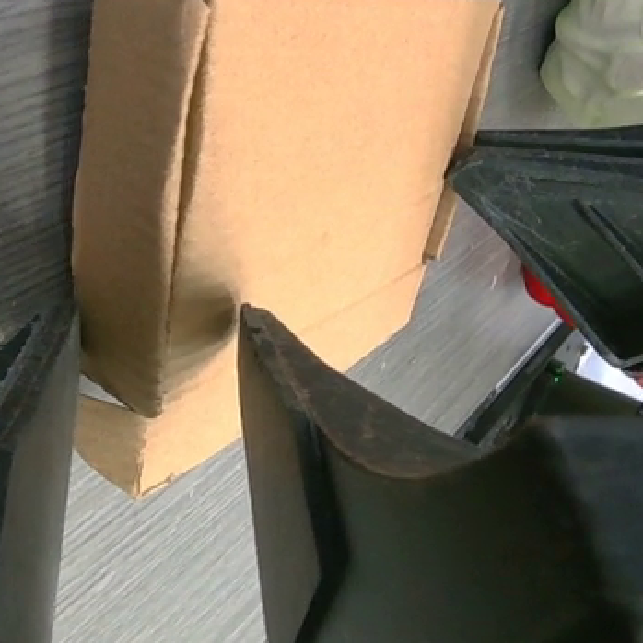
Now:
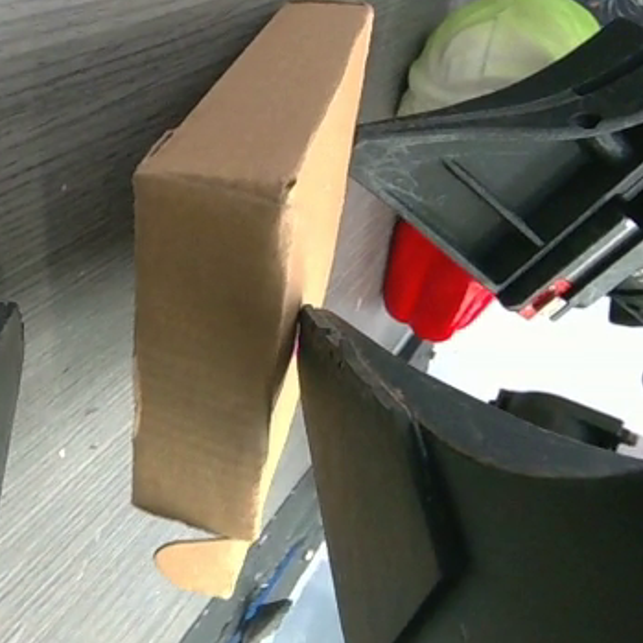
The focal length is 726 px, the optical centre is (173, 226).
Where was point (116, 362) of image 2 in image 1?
hidden
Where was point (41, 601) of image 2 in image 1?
[130, 552]
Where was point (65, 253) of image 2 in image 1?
moved
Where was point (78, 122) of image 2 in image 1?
hidden
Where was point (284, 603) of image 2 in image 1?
hidden
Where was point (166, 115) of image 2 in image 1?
hidden
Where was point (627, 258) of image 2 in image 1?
out of view
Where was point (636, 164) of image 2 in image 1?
out of view
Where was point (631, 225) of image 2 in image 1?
out of view
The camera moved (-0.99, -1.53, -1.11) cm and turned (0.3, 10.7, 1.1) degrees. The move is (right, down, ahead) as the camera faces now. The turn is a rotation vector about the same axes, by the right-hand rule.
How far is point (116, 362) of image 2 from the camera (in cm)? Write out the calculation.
Match in image 1: hidden, so can't triangulate
Depth by eye ~ 20.8 cm
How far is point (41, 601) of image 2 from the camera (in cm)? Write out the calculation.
Match in image 1: (130, 552)
Lens distortion: small
Corrected for the turn = (130, 552) rotated by (-0.3, -10.7, -1.1) degrees = (-3, 568)
Shift in x = -3 - 41 = -44 px
Pixels from centre = -3 - 173 = -176 px
Depth = (focal length * move right - pixels from centre * move ahead) / shift = (726 * (-0.99) - (-176) * (-1.11)) / (-44) = (-718.74 - 195.36) / (-44) = -914.1 / (-44) = 20.8 cm
